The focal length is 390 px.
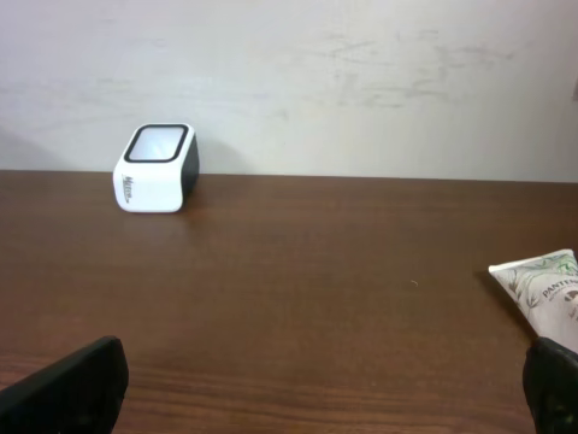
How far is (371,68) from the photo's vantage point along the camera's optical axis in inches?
21.32

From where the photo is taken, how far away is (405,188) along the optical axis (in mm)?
576

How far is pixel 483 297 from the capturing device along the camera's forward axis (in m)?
0.359

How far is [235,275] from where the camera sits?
0.411m

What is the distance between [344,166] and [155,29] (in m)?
0.337

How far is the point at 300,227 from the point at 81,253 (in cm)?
25.3

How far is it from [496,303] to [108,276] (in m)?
0.388

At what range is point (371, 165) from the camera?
60.9 centimetres

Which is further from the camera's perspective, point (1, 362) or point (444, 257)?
point (444, 257)

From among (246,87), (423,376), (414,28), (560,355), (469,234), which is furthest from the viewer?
(246,87)

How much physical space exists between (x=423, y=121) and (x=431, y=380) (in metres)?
0.396

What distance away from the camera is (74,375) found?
8.1 centimetres

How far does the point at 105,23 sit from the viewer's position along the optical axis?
56.9 centimetres

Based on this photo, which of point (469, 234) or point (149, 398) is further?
point (469, 234)

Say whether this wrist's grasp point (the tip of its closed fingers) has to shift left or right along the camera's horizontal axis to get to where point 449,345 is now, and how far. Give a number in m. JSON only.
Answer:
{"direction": "right", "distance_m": 0.125}

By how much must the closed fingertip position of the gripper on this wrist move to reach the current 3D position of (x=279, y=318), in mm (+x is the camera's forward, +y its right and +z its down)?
(257, -15, 56)

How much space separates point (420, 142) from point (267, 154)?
23.8cm

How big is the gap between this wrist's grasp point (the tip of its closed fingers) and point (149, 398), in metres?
0.242

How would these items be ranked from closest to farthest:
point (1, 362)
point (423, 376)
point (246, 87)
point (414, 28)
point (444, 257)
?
1. point (423, 376)
2. point (1, 362)
3. point (444, 257)
4. point (414, 28)
5. point (246, 87)

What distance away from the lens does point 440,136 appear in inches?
22.50

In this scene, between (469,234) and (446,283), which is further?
(469,234)

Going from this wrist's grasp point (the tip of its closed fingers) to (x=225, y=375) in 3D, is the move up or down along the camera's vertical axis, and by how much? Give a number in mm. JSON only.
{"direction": "down", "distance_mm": 86}

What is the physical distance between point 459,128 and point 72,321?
537 mm

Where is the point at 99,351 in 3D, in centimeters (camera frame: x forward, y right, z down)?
(9.0, -4.2, 3.0)

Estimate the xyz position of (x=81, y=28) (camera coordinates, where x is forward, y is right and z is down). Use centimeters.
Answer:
(57.6, -29.5, -26.9)

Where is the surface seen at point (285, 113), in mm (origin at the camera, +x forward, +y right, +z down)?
(591, -3, -155)

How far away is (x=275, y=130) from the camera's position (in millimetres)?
606
